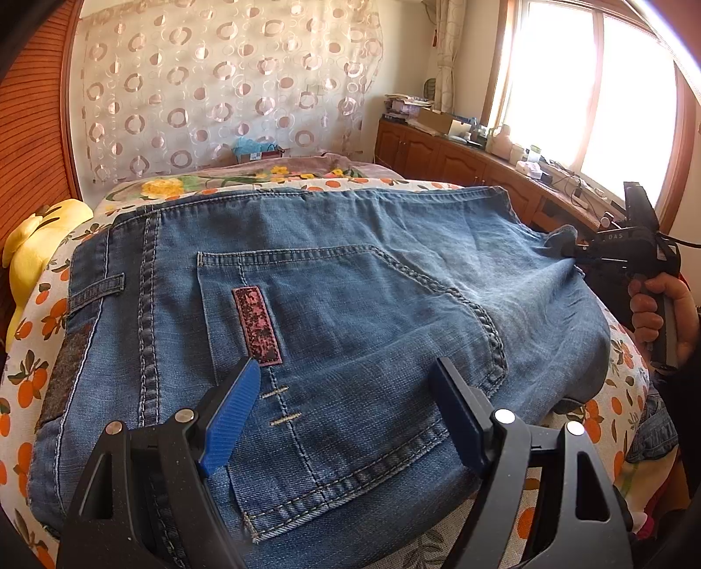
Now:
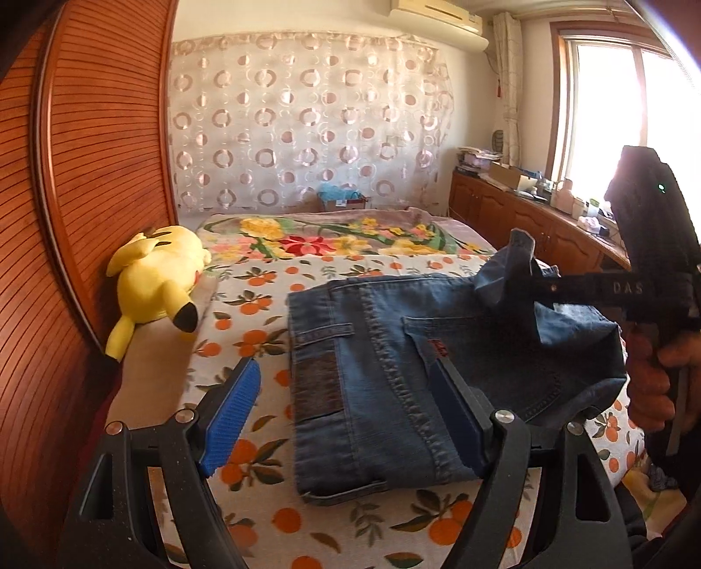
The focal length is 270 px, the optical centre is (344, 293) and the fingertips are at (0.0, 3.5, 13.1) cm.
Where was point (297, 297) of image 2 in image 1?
[83, 247]
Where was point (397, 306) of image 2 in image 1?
[198, 238]
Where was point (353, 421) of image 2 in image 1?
[63, 433]
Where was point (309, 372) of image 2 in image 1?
[66, 351]
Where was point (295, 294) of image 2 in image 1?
[83, 243]
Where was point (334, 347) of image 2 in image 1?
[97, 313]
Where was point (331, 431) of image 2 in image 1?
[47, 447]
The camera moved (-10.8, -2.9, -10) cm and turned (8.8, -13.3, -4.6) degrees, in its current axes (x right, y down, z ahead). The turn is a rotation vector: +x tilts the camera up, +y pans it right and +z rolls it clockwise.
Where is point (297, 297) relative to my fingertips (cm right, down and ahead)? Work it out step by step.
Match in image 1: (83, 247)
Lens distortion: too large to triangulate
Estimated depth ≈ 27.3 cm
Right of the camera = (x - centre x) * depth / focal length = (297 - 344) * 27.3 / 270 = -4.8 cm
Down from the camera = (y - centre y) * depth / focal length = (297 - 293) * 27.3 / 270 = 0.4 cm
From the fingertips = (right, down, depth) - fingertips = (-4.8, 0.4, 27.3) - (0.0, 3.5, 13.1) = (-4.8, -3.1, 14.2) cm
Would the fingertips close on that exact spot? no
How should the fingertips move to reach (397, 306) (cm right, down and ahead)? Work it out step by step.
Match in image 1: (198, 238)
Lens distortion: too large to triangulate
Estimated depth ≈ 26.4 cm
Right of the camera = (x - centre x) * depth / focal length = (397 - 344) * 26.4 / 270 = 5.2 cm
Down from the camera = (y - centre y) * depth / focal length = (306 - 293) * 26.4 / 270 = 1.3 cm
From the fingertips = (right, down, depth) - fingertips = (5.2, 1.3, 26.4) - (0.0, 3.5, 13.1) = (5.2, -2.2, 13.3) cm
Would the fingertips close on that exact spot? no
